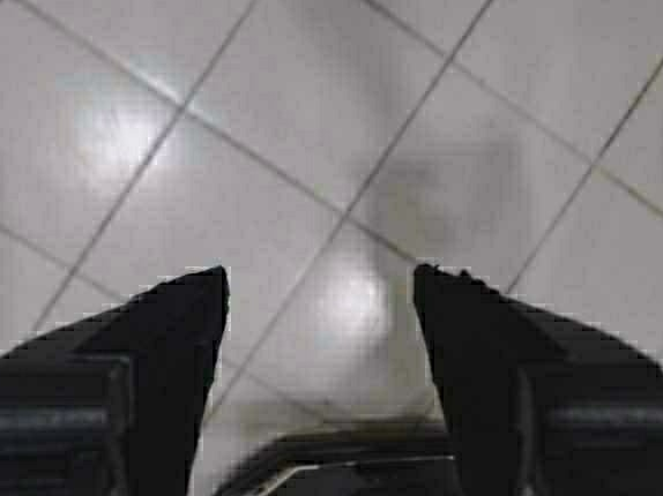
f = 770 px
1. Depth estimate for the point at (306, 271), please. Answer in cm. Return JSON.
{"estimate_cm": 114.8}
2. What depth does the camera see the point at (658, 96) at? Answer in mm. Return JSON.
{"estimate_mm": 1181}
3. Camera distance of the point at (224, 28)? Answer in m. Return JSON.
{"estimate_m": 1.096}
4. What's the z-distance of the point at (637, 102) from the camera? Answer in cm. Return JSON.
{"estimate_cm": 117.8}
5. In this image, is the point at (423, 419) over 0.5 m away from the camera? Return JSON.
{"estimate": true}
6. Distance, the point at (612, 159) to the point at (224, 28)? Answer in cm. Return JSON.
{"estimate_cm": 61.7}
